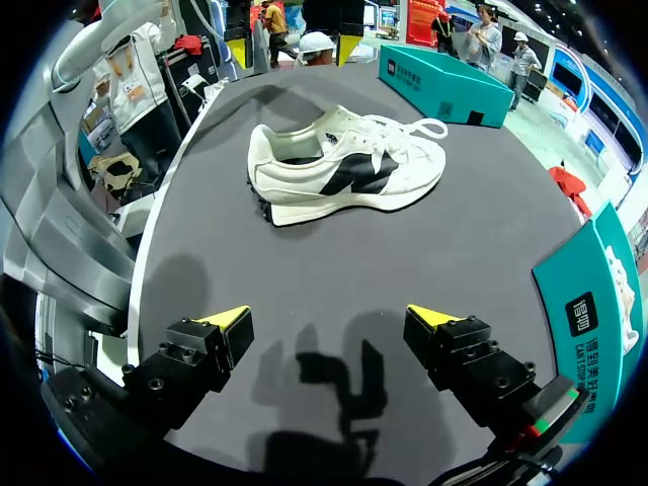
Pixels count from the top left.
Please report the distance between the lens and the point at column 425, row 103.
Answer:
16.6 inches
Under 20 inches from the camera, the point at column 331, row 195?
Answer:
Yes
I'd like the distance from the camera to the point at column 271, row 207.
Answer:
10.4 inches
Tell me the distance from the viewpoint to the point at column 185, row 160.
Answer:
16.1 inches
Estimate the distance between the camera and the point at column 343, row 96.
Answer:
20.2 inches
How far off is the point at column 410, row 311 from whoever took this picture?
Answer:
4.0 inches
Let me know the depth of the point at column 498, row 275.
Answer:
8.8 inches
